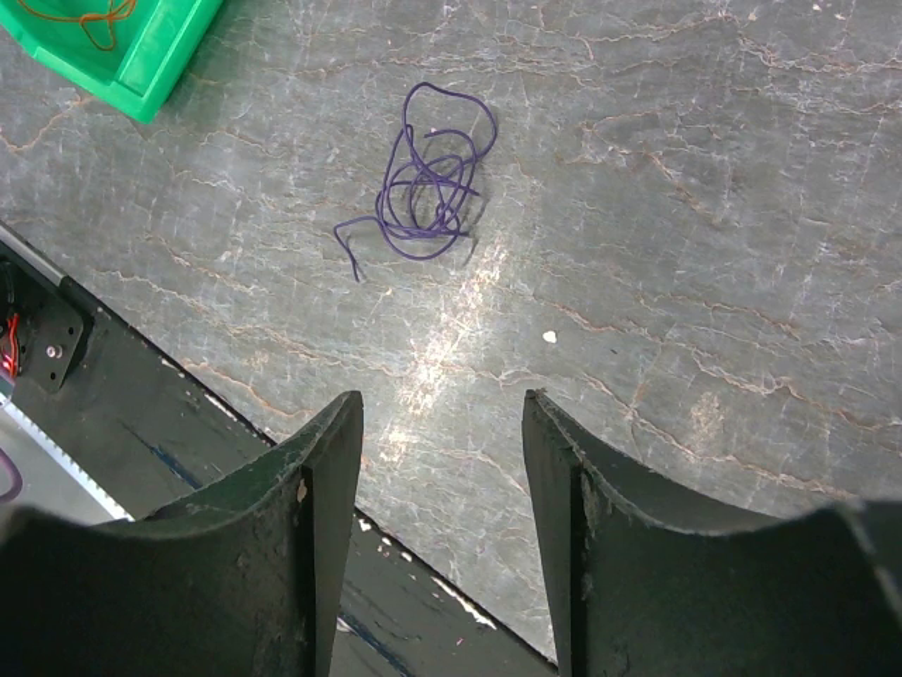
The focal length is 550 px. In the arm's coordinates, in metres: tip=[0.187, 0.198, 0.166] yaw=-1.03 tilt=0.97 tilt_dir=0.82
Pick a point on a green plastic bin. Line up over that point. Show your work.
Green plastic bin: at (133, 76)
Spot straight below the gripper: (550, 381)
Gap right in the picture ≈ -0.252 m
Gap up in the picture ≈ 0.193 m
Picture right, in the arm's axes = (cos(yaw), sin(yaw)) = (cos(-1.03), sin(-1.03)) = (0.515, -0.857)
Picture up, in the arm's axes = (-sin(yaw), cos(yaw)) = (0.857, 0.515)
Move = gap right * picture right + gap up * picture up = -0.252 * (0.515, -0.857) + 0.193 * (0.857, 0.515) = (0.036, 0.315) m
Goal = tip + move = (0.187, 0.198) + (0.036, 0.315) = (0.223, 0.513) m
Length of the move = sqrt(0.036^2 + 0.315^2) = 0.317 m
Lined up before moving (within 0.02 m)? 0.317 >= 0.02, so no
